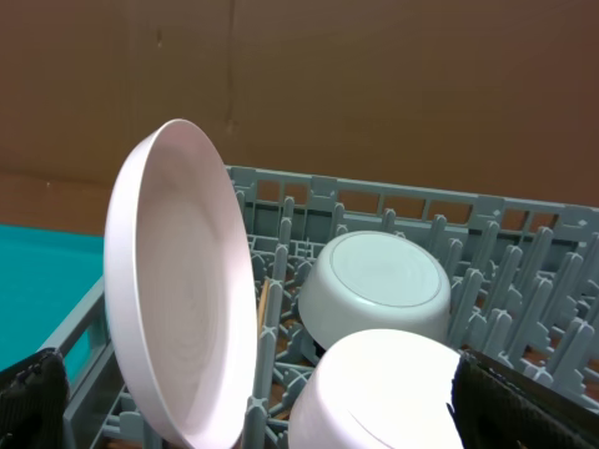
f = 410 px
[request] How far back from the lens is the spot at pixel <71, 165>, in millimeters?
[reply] 626 mm
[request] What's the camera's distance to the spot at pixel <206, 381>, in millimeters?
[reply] 251 mm
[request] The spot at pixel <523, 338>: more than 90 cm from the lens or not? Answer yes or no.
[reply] no
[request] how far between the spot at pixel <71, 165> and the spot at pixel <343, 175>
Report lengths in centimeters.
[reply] 44 cm
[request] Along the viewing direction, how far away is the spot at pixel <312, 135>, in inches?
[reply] 23 in
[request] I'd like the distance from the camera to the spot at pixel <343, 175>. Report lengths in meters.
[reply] 0.60 m
